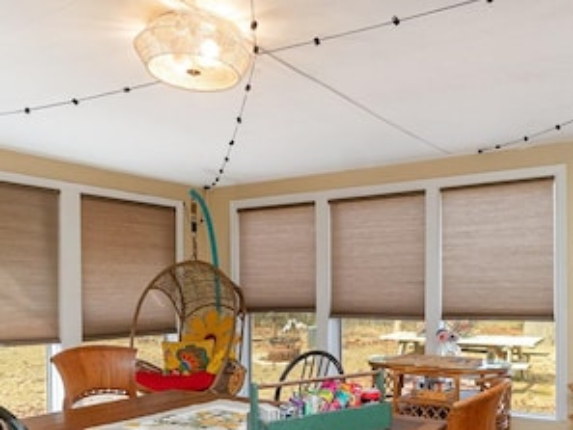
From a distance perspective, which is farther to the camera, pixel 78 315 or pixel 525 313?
pixel 78 315

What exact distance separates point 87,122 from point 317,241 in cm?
203

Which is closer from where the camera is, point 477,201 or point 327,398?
point 327,398

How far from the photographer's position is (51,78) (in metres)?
3.03

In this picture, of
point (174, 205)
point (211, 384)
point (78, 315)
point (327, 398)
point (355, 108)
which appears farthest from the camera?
point (174, 205)

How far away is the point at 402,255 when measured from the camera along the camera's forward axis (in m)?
4.38

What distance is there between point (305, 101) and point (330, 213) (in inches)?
72.6

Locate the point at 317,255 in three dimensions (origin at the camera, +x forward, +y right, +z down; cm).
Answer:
(487, 30, 38)

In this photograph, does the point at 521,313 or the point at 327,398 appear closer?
the point at 327,398

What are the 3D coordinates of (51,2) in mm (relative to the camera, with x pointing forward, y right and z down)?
(2279, -814, -740)

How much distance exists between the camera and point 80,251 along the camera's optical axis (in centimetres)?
470

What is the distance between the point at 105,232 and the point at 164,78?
2825mm

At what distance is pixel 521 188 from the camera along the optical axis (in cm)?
384

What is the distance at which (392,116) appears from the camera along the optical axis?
3.34m

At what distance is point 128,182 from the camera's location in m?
5.14

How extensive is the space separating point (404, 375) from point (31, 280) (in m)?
2.87

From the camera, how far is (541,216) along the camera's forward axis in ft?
12.2

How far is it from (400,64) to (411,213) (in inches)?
77.3

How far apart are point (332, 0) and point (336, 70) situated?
64 cm

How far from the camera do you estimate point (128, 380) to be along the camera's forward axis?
3296 mm

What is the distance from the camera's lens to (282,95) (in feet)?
10.2

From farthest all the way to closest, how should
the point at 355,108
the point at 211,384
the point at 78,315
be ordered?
1. the point at 78,315
2. the point at 211,384
3. the point at 355,108

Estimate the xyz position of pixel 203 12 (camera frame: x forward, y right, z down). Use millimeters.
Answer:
(2226, -279, -731)
